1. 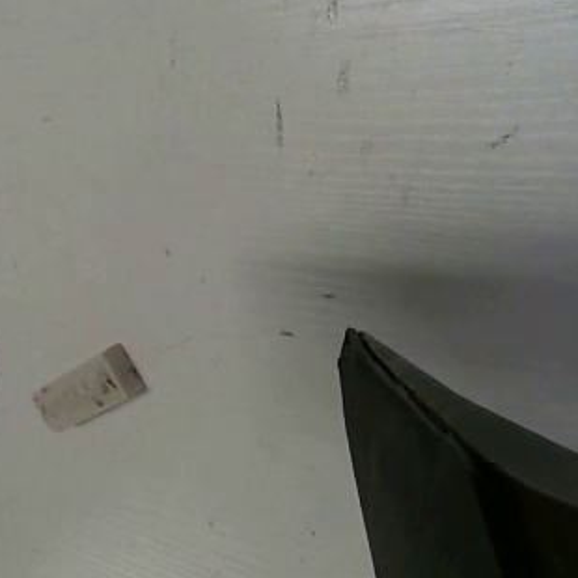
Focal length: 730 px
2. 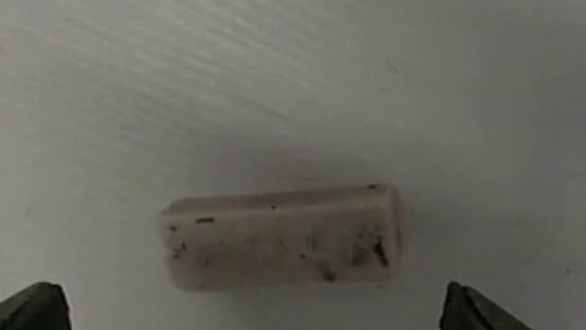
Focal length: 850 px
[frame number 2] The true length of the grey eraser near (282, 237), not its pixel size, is 5.4 centimetres.
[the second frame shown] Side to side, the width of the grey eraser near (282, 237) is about 2.1 centimetres.
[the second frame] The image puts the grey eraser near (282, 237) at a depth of 19.1 centimetres.
